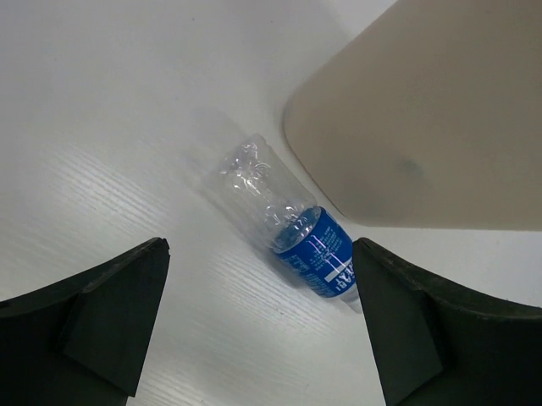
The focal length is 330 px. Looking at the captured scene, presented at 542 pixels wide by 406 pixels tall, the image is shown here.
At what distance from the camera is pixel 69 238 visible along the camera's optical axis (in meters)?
0.259

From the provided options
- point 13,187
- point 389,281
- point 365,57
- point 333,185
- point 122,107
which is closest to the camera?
point 389,281

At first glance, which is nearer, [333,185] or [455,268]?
[333,185]

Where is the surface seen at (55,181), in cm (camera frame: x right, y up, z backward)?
(-17.2, 2.1, -25.9)

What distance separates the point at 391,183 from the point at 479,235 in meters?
0.327

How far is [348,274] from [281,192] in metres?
0.108

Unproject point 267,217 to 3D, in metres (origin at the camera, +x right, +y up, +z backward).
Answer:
(-0.006, -0.010, -0.338)

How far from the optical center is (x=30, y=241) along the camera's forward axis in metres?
0.248

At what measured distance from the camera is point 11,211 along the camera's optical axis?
0.245 m

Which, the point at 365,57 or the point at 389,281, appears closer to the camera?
the point at 389,281

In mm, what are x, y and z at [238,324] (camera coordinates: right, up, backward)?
(-33, -111, -314)

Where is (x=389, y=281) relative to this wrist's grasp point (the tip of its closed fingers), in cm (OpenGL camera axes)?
(4.3, -0.7, 4.5)

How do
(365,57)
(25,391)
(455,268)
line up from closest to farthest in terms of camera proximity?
(25,391) → (365,57) → (455,268)

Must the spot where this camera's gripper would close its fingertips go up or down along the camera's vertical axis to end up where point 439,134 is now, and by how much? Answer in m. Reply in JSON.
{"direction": "up", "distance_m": 0.060}

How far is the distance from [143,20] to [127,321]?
295 millimetres

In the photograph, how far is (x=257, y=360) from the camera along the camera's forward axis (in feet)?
1.044

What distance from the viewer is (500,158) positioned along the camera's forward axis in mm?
183

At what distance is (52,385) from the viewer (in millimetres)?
74

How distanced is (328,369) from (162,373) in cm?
17.2

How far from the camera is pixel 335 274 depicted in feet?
0.978

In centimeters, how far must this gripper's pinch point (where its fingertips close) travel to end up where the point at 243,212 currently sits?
18.0

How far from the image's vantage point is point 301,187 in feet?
1.151

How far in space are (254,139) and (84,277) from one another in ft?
0.855

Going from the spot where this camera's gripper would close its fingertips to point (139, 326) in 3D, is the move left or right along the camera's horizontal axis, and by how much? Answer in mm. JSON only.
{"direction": "left", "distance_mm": 43}

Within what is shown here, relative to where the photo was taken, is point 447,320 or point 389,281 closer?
point 447,320

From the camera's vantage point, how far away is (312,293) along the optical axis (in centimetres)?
35.3

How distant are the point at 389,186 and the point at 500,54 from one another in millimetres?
128
